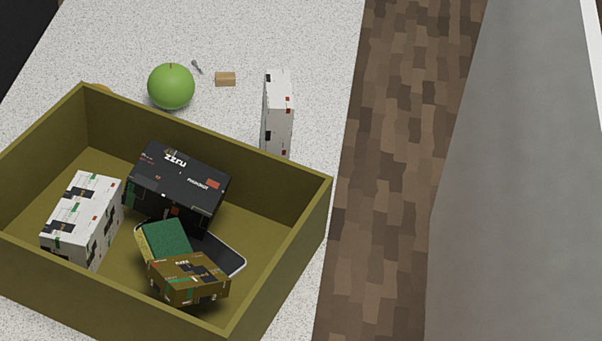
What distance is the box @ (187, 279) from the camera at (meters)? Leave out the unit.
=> 1.13
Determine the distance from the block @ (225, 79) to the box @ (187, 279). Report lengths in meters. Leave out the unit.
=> 0.49
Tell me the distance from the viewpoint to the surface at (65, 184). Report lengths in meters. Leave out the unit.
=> 1.33
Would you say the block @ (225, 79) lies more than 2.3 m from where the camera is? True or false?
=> false
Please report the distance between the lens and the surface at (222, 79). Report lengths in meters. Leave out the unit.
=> 1.52
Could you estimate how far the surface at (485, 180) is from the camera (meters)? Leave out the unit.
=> 1.71
